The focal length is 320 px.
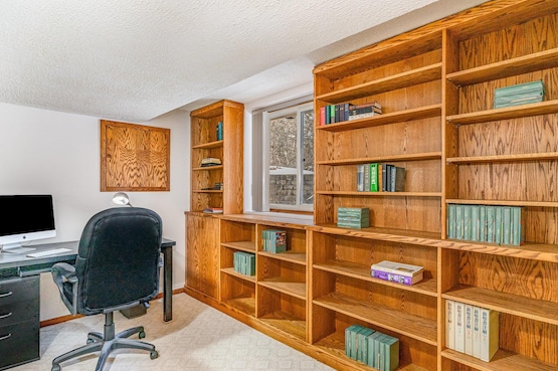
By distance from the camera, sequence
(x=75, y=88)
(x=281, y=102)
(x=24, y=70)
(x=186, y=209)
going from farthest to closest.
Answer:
(x=186, y=209)
(x=281, y=102)
(x=75, y=88)
(x=24, y=70)

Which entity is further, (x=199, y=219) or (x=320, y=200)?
(x=199, y=219)

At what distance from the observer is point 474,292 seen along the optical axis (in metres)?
1.83

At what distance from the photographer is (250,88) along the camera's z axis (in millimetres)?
3109

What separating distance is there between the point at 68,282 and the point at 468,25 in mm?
2927

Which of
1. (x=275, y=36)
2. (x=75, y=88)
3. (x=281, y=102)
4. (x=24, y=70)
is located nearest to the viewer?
(x=275, y=36)

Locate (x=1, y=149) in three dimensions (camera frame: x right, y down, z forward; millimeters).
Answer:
(-2461, -321, 2734)

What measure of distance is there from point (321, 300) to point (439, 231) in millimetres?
985

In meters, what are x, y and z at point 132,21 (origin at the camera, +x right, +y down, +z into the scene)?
(-0.69, -0.77, 1.46)

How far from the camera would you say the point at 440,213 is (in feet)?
6.58

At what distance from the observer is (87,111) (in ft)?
9.98

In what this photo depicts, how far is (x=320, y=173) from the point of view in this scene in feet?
8.34

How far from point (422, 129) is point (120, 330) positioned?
9.86ft

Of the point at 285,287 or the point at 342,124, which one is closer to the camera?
the point at 342,124

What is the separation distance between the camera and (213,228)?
345cm

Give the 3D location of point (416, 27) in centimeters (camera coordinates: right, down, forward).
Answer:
(83, -96, 192)

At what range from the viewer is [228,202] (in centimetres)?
353

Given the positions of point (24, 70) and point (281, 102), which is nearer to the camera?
point (24, 70)

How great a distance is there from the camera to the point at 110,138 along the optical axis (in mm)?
3368

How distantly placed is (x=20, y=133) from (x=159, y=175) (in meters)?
1.35

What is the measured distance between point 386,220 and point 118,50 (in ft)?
6.79

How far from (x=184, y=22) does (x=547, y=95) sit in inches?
74.0

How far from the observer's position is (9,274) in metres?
2.26
